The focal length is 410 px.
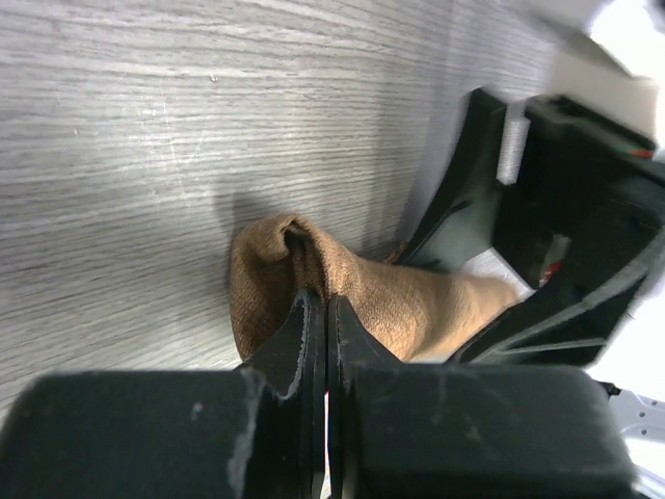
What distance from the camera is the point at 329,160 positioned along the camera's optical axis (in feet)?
0.555

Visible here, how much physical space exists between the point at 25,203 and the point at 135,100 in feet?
0.121

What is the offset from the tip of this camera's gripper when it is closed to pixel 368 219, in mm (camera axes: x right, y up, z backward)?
(21, 34, -55)

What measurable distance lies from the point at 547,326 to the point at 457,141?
0.093 meters

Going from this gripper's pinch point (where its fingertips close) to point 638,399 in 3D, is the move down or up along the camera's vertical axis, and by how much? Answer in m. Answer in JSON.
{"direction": "down", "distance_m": 0.141}

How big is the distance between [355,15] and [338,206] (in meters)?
0.076

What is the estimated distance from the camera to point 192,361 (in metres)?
0.149

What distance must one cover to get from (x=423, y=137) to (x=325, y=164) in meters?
0.076

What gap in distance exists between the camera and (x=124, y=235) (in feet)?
0.379

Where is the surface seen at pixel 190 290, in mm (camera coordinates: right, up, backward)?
(-49, -13, -139)

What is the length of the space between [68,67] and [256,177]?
6.3 centimetres

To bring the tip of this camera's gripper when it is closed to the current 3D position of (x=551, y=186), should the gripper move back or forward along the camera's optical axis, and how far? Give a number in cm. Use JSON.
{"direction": "forward", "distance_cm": 2.6}

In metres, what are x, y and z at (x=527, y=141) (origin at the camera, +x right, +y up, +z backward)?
(0.086, 0.049, -0.180)

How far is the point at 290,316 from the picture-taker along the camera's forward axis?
11.2cm

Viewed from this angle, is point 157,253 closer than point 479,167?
Yes

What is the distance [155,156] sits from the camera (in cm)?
11.5

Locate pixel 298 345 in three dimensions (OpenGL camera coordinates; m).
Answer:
(-0.008, -0.021, -0.093)

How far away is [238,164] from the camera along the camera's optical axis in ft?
0.448

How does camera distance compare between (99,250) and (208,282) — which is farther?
(208,282)

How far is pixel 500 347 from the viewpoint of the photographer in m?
0.176

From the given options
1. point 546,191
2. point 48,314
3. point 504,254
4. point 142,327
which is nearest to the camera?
point 48,314

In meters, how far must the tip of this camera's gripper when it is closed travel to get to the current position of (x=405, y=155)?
0.100

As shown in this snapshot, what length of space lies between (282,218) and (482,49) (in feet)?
0.577

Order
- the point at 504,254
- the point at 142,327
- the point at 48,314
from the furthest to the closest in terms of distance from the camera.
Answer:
1. the point at 504,254
2. the point at 142,327
3. the point at 48,314

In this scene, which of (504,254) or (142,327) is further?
(504,254)

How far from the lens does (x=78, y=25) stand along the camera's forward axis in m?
0.092

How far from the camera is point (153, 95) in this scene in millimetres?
109
